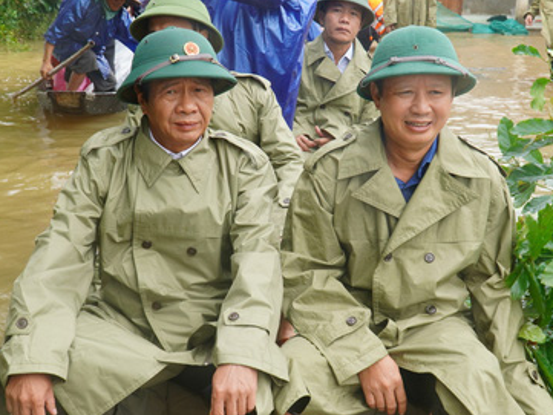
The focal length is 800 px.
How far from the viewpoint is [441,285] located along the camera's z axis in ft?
8.11

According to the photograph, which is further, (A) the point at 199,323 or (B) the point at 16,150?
(B) the point at 16,150

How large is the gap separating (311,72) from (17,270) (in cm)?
195

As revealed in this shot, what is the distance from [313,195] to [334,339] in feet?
1.51

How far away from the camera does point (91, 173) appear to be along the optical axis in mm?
2515

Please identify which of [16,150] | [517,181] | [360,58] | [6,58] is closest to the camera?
[517,181]

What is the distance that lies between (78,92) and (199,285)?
18.3ft

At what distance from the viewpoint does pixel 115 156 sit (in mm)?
2559

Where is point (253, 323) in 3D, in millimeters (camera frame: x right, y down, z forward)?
(-65, 325, 2243)

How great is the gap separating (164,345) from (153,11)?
144 cm

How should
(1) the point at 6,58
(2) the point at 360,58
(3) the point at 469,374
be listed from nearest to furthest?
(3) the point at 469,374 < (2) the point at 360,58 < (1) the point at 6,58

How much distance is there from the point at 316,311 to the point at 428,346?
0.34 m

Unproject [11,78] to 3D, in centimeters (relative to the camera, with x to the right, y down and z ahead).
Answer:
(-362, -176, 1083)

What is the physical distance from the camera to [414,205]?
2427 millimetres

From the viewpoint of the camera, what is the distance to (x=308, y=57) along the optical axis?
15.0 feet

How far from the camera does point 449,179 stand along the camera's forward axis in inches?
96.9

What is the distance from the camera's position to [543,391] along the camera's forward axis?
2.34 metres

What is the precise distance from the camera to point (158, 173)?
2510mm

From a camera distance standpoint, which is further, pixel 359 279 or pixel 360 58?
pixel 360 58

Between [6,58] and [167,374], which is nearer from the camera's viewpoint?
[167,374]

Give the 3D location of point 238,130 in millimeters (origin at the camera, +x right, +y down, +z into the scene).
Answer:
(-170, -340, 3527)

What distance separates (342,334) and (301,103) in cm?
248

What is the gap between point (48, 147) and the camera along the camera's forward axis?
6.94 meters
